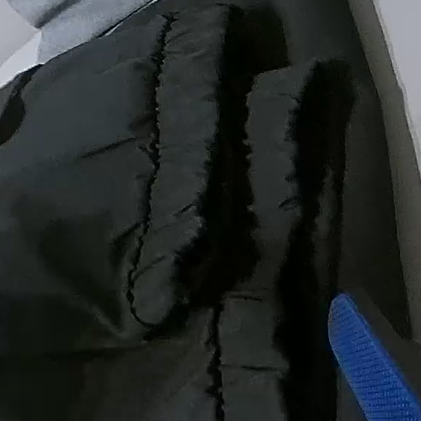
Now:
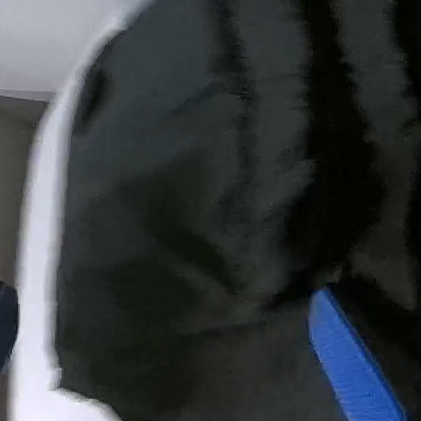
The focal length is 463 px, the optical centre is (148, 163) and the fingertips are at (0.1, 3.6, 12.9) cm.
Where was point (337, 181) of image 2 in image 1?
[224, 238]
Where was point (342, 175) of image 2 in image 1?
[228, 234]
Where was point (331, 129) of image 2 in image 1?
[224, 196]
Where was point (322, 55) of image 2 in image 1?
[227, 133]
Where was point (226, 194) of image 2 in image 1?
[121, 234]
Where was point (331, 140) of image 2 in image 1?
[224, 205]
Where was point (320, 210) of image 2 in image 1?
[208, 259]
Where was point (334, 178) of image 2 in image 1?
[222, 235]
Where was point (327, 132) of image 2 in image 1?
[221, 197]
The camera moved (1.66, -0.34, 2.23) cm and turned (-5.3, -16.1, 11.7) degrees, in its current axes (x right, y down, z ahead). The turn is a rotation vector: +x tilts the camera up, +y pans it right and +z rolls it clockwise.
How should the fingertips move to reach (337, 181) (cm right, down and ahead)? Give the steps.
Match in image 1: (224, 238)
Lens distortion: too large to triangulate
Depth ≈ 12.4 cm
Right of the camera ≈ 5.4 cm
Down from the camera ≈ 0.5 cm
From the fingertips = (right, down, depth) - fingertips = (5.4, 0.5, 12.4) - (0.1, 3.6, 12.9) = (5.3, -3.1, -0.5) cm
Between the fingers? no
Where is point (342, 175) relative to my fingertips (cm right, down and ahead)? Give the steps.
Match in image 1: (228, 234)
Lens distortion: too large to triangulate
Depth ≈ 12.4 cm
Right of the camera ≈ 5.6 cm
Down from the camera ≈ 0.4 cm
From the fingertips = (right, down, depth) - fingertips = (5.6, 0.4, 12.4) - (0.1, 3.6, 12.9) = (5.5, -3.2, -0.5) cm
Between the fingers? no
